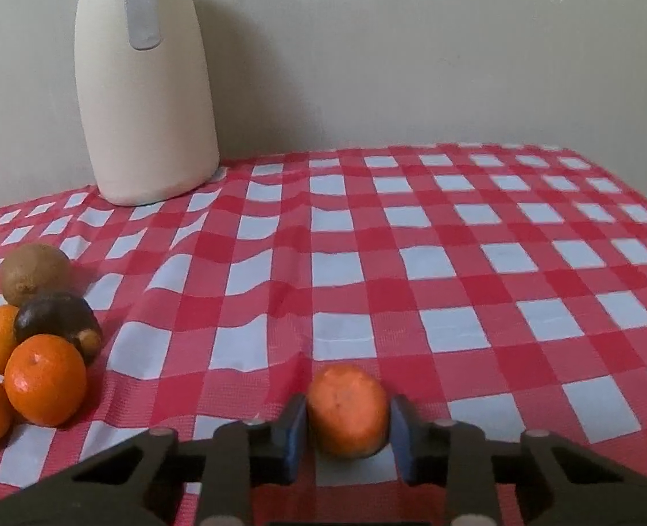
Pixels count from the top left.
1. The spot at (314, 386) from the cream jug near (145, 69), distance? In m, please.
0.298 m
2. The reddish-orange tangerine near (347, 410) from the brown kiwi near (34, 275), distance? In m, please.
0.206 m
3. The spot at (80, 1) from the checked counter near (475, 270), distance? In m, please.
0.386 m
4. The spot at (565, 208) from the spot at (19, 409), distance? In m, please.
0.385 m
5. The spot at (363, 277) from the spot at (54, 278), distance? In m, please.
0.188 m
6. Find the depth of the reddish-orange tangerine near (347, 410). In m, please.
0.124 m
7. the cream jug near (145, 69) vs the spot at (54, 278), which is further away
The cream jug near (145, 69)
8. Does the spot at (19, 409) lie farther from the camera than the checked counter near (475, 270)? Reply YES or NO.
NO
